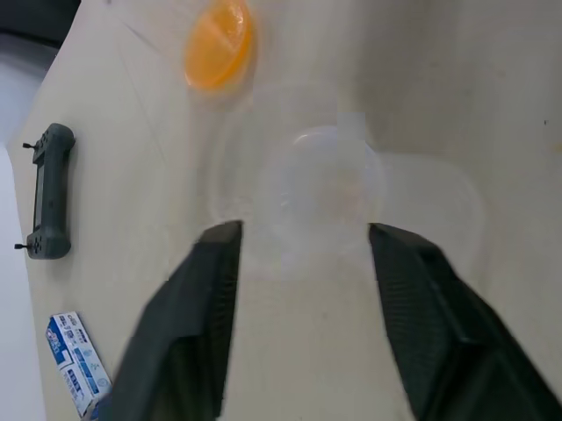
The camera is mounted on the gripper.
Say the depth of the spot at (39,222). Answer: Roughly 53.3 cm from the viewpoint.
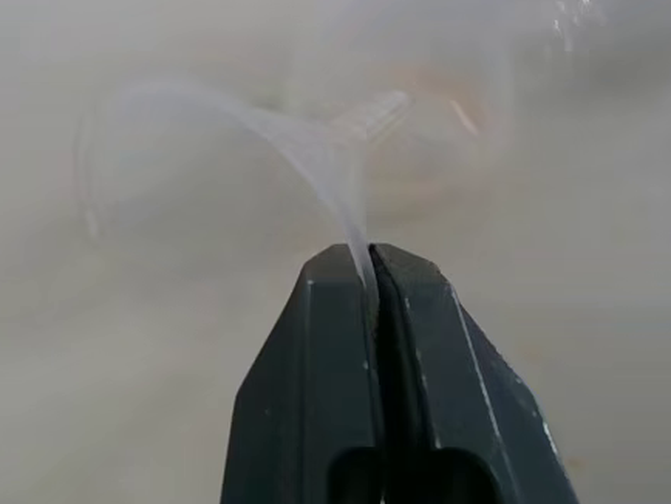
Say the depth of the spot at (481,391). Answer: Roughly 6.5 cm from the viewpoint.
